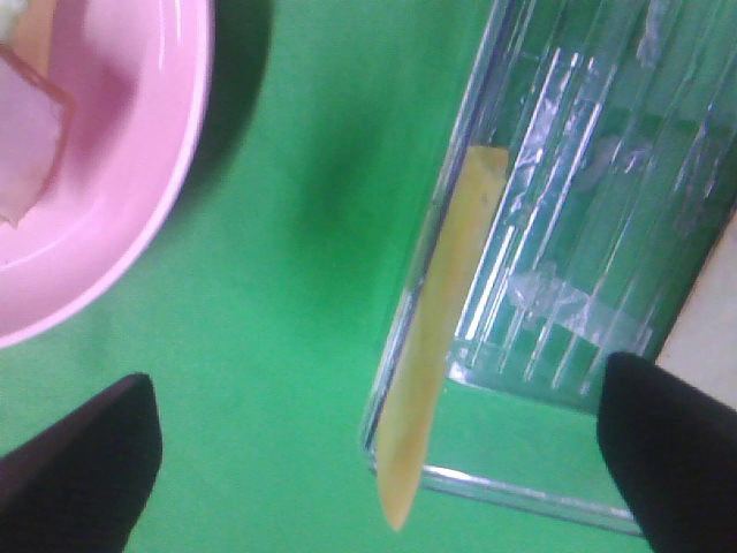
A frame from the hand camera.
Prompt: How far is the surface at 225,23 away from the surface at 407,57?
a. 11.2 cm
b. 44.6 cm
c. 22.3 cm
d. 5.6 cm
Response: d. 5.6 cm

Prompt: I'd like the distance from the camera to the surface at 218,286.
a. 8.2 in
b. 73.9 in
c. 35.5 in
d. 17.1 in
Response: a. 8.2 in

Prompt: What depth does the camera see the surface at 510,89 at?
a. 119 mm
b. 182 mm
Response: b. 182 mm

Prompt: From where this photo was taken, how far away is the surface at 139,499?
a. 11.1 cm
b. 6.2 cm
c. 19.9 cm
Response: a. 11.1 cm

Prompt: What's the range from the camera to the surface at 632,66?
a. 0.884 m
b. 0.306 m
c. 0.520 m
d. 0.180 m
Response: d. 0.180 m

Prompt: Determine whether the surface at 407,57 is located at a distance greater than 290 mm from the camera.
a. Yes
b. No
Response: b. No

